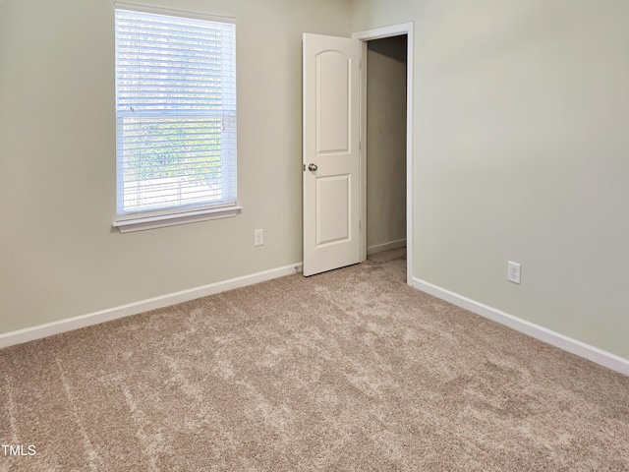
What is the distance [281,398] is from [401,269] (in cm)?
216

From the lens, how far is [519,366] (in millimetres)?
2504

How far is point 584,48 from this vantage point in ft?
7.98

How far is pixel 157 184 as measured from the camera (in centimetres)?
319

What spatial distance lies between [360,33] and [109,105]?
7.10ft

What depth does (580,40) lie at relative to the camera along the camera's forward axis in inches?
96.2

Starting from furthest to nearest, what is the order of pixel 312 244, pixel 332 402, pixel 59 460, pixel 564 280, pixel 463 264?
pixel 312 244
pixel 463 264
pixel 564 280
pixel 332 402
pixel 59 460

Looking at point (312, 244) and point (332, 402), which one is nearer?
point (332, 402)

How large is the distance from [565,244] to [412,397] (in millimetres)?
1278

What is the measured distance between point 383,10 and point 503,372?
2835 millimetres

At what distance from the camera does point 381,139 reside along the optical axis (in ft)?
14.7

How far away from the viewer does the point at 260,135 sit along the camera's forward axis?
3635mm

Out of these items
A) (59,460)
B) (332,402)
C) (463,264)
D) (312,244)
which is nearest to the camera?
(59,460)

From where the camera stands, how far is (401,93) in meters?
4.55

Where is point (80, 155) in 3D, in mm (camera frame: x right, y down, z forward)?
(-1438, -491, 2842)

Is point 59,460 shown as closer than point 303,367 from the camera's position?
Yes

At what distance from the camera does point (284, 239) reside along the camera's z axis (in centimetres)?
394

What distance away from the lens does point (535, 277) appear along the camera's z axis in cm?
283

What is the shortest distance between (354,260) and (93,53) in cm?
261

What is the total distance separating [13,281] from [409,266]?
272 cm

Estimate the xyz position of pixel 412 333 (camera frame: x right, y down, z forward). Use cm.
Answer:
(61, 61, 289)

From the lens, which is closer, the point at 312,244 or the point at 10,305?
the point at 10,305

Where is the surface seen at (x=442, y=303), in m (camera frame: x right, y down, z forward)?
(0.94, 0.49, 3.38)
